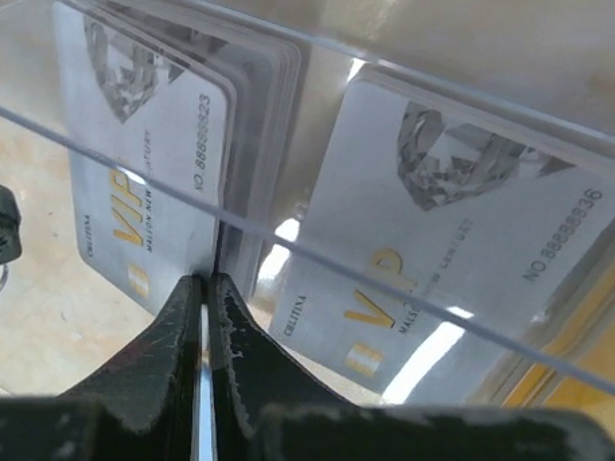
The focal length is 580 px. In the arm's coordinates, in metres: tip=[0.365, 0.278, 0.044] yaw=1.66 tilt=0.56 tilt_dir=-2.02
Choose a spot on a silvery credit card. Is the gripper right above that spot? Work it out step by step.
Silvery credit card: pixel (144, 106)
Spot straight below the gripper: (249, 232)
Gap right in the picture ≈ -0.016 m
Gap up in the picture ≈ 0.045 m
Picture right, in the arm's axes = (cos(yaw), sin(yaw)) = (cos(1.66), sin(1.66)) = (-0.089, 0.996)
Picture up, in the arm's axes = (-sin(yaw), cos(yaw)) = (-0.996, -0.089)
Move = gap right × picture right + gap up × picture up = -0.016 × (-0.089, 0.996) + 0.045 × (-0.996, -0.089) = (-0.043, -0.020) m
Goal = tip + move = (0.365, 0.278) + (-0.043, -0.020) = (0.322, 0.258) m
Distance to move = √((-0.043)² + (-0.020)²) = 0.047 m
Lined up (within 0.02 m)? 0.047 ≥ 0.02, so no
